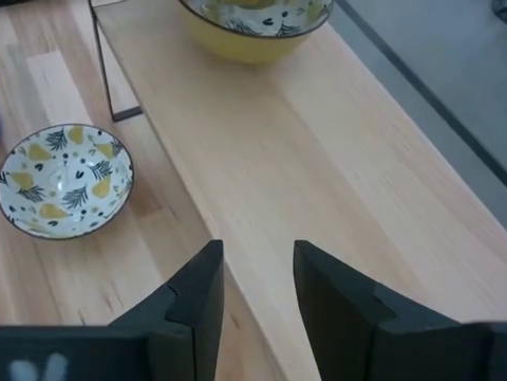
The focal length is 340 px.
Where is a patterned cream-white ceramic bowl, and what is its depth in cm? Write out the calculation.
Position in the image: (67, 173)
Edge pixels: (65, 125), (65, 238)
Apparent span = 238 - 125 = 113 px
Physical span: about 11.1 cm
Depth = focal length * physical span / apparent span = 340 * 11.1 / 113 = 33.4 cm
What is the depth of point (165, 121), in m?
0.25
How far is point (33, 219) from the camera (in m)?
0.32
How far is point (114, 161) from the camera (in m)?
0.35
